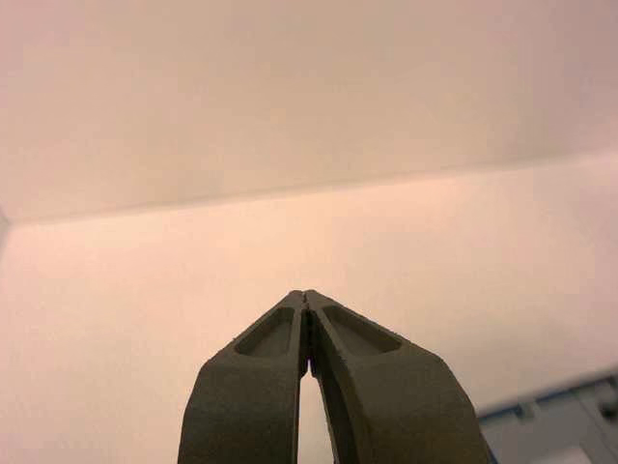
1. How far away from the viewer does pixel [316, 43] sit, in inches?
17.8 inches
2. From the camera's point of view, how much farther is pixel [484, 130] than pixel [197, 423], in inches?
21.0 inches
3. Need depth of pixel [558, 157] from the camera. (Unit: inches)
26.5 inches
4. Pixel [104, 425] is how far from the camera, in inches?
15.5 inches
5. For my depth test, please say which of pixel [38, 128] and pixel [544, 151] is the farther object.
pixel [544, 151]
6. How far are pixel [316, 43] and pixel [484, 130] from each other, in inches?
11.2 inches
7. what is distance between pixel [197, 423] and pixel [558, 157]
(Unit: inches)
29.2 inches
